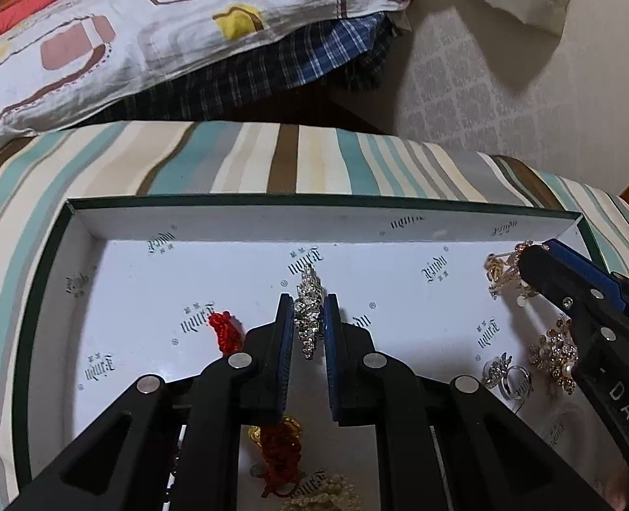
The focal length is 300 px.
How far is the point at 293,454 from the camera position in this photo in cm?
9.4

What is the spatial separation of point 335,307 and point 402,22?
29.77 inches

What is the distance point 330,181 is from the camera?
0.175 meters

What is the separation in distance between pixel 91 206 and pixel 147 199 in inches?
1.35

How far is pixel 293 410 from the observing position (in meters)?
0.113

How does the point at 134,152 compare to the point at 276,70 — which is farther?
the point at 276,70

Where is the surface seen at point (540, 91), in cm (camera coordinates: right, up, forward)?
(50.9, 34.8, 43.5)

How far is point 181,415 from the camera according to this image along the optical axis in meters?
0.067

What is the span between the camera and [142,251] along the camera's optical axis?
0.137 metres

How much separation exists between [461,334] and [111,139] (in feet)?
0.963

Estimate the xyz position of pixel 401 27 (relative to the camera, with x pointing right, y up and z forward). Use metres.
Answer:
(0.222, 0.558, 0.548)

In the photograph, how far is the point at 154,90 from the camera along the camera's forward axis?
1.063 feet

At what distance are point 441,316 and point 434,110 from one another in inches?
29.24

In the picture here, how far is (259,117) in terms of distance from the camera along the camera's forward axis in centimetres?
62.1

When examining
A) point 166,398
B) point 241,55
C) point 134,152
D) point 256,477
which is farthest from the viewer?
point 241,55

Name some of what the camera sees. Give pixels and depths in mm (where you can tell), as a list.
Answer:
- striped cushion [213, 161]: 182 mm
- silver rhinestone brooch [308, 305]: 133 mm
- silver ring [509, 377]
- patterned quilt [117, 41]: 270 mm
- gold pearl brooch [555, 353]

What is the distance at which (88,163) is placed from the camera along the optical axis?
0.557 ft

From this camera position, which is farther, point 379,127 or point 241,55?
point 379,127
